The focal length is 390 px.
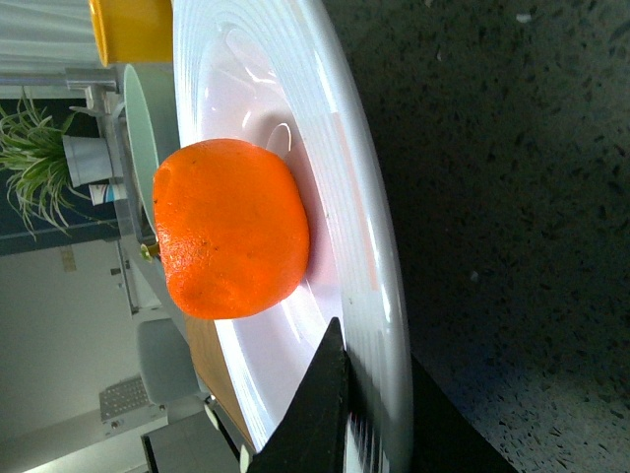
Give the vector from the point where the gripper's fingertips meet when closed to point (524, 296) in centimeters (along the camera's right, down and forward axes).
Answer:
(5.0, -0.7, 0.8)

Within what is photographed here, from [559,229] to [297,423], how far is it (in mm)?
77

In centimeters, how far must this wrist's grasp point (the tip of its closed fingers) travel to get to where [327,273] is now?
5.7

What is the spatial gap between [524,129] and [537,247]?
0.030 metres

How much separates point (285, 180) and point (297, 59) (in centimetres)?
8.4

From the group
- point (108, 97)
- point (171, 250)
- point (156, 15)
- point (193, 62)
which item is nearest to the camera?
point (171, 250)

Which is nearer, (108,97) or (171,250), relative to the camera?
(171,250)

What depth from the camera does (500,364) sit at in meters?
0.122

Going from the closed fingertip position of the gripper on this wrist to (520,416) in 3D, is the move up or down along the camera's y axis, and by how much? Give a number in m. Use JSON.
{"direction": "down", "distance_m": 0.031}

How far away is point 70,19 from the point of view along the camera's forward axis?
87.2 centimetres

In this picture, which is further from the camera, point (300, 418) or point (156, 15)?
point (156, 15)

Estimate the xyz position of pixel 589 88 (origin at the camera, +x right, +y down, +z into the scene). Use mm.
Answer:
(59, -33, 84)

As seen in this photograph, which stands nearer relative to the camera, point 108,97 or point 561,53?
point 561,53

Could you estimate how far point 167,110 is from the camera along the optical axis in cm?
26.5

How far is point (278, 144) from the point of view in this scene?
0.170 metres

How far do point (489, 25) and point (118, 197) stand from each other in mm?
1485

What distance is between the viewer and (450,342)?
0.452 feet

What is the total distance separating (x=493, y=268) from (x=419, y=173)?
39mm

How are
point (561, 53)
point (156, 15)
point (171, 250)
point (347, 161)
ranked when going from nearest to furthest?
point (347, 161) → point (561, 53) → point (171, 250) → point (156, 15)

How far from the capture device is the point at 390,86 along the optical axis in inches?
5.36

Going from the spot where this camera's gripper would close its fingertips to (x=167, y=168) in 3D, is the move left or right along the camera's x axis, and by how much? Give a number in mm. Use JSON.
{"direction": "left", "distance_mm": 61}

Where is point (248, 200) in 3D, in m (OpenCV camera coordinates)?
(-0.024, -0.015, 0.140)

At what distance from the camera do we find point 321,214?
0.487 feet

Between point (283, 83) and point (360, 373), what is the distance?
0.199ft

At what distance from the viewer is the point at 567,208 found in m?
0.092

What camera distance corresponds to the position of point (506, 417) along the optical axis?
12.4 cm

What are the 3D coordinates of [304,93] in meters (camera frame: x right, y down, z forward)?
(-0.002, -0.027, 0.071)
